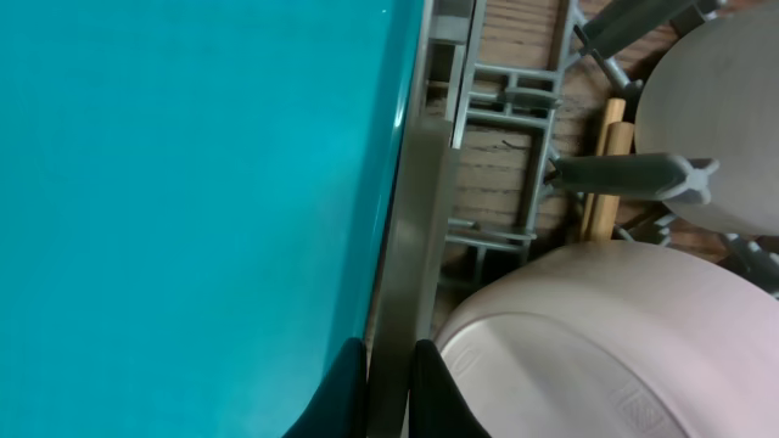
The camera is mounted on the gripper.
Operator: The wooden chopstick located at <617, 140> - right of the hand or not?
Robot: yep
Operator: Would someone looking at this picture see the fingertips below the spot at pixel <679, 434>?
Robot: Nope.
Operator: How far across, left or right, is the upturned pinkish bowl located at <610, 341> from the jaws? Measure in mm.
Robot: Laterally, the upturned pinkish bowl located at <610, 341> lies away from the gripper tips by 50 millimeters to the right.
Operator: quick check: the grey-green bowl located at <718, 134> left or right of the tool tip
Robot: In this image, the grey-green bowl located at <718, 134> sits on the gripper's right.
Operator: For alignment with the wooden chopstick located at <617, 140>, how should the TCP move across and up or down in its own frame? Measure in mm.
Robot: To center the wooden chopstick located at <617, 140> on the tool axis, the gripper moves 87 millimeters to the right and 36 millimeters up.
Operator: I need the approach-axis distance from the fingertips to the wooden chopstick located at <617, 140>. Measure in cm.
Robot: For the fingertips to be even with the wooden chopstick located at <617, 140>, the arm must advance 7.5 centimeters.
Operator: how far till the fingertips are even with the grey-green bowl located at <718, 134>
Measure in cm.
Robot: Counting only the direction the gripper points, the grey-green bowl located at <718, 134> is ahead of the jaw tips by 3.6 centimeters.
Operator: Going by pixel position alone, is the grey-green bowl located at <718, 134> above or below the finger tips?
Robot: In the frame, the grey-green bowl located at <718, 134> is above the finger tips.
